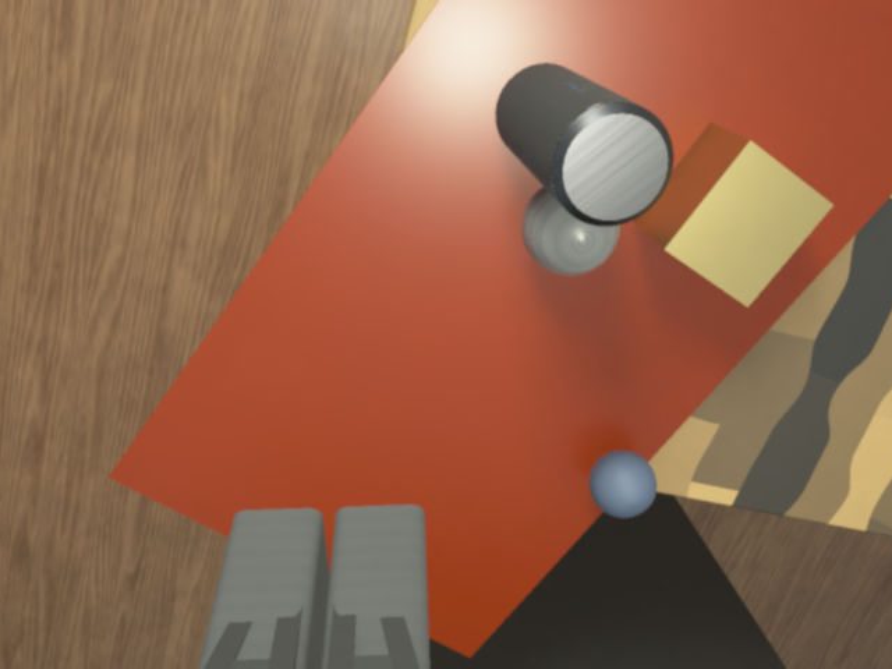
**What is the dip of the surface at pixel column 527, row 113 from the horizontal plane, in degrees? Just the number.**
90

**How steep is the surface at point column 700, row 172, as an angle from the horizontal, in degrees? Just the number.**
90

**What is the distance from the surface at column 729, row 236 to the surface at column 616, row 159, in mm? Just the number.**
141

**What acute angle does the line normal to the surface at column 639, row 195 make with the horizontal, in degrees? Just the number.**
90

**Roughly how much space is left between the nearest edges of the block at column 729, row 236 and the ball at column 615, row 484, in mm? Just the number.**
121

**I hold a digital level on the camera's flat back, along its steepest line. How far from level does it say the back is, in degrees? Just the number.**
25

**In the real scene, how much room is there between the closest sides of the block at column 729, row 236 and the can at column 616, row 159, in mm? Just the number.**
59

